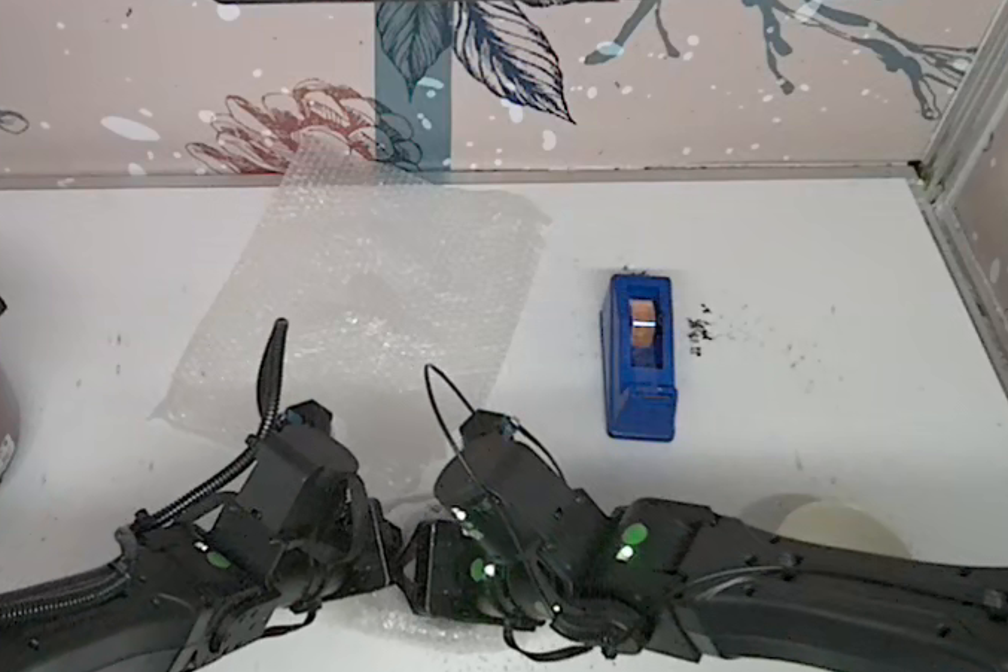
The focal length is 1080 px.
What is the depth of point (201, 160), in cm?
126.6
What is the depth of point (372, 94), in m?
1.207
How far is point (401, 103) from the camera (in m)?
1.212
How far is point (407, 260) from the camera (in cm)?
115.6
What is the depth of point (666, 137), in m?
1.247
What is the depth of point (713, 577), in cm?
57.4
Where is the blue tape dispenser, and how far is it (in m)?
(636, 315), 1.025 m
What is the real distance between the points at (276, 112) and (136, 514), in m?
0.628
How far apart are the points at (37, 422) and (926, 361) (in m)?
0.878
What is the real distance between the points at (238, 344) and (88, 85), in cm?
34.2
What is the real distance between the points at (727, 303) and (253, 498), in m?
0.630
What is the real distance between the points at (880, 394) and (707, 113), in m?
0.362
